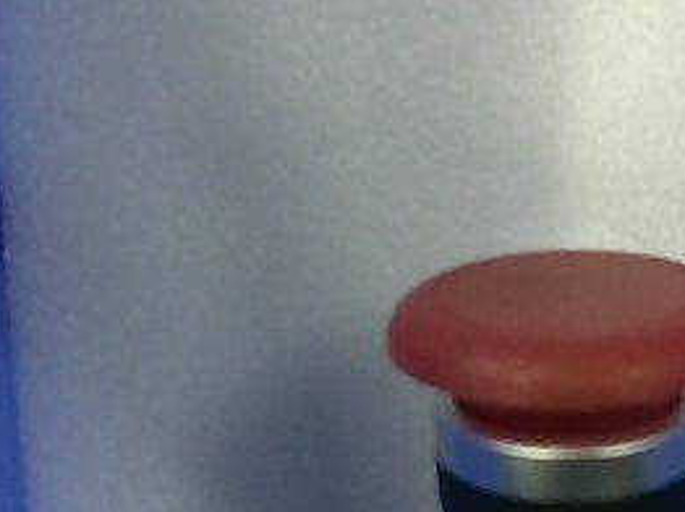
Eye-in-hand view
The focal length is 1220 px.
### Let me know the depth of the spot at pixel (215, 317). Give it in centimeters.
17.0cm or so.

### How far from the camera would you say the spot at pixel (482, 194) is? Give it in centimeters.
I'd say 16.1cm.

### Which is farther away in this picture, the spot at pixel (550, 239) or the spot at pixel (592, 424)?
I'd go with the spot at pixel (550, 239).

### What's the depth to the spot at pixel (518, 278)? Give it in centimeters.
14.6cm or so.

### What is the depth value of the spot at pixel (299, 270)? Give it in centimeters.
Maybe 16.7cm.

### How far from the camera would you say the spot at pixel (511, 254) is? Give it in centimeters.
It's roughly 15.3cm from the lens.

